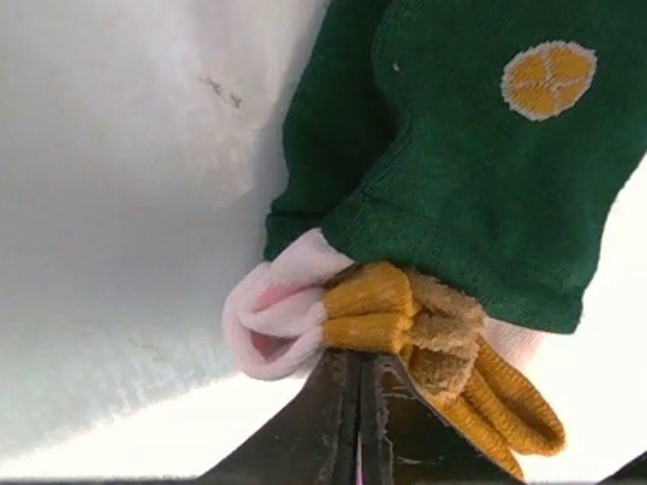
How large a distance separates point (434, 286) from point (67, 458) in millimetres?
75

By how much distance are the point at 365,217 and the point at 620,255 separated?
0.320 ft

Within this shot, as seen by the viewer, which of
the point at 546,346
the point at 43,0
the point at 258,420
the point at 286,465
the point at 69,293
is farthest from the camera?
the point at 546,346

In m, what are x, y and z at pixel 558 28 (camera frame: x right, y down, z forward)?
(0.041, -0.038, 0.128)

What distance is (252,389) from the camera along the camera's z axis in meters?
0.15

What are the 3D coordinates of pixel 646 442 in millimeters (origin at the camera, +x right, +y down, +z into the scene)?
(111, 69, 244)

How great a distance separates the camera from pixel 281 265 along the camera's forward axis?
131mm

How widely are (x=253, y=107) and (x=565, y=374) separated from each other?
4.97 inches

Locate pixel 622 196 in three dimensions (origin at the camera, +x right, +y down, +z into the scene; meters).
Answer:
(0.076, -0.011, 0.182)

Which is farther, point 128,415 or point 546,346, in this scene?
point 546,346

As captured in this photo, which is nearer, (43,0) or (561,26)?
(43,0)

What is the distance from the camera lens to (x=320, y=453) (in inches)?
3.36

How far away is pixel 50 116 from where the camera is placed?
0.368 feet

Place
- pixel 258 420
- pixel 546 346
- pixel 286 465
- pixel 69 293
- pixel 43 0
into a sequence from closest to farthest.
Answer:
1. pixel 286 465
2. pixel 43 0
3. pixel 69 293
4. pixel 258 420
5. pixel 546 346

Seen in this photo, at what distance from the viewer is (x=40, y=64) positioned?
0.11m

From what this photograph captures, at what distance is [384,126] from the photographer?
0.13 m

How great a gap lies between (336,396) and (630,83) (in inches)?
3.35

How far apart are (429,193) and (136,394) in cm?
6.6

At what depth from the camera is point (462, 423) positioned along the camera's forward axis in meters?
0.15

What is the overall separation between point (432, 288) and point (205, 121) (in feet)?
0.16

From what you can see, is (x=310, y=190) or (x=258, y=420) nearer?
(x=310, y=190)

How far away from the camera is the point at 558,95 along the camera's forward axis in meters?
0.13

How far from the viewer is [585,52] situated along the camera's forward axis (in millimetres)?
132
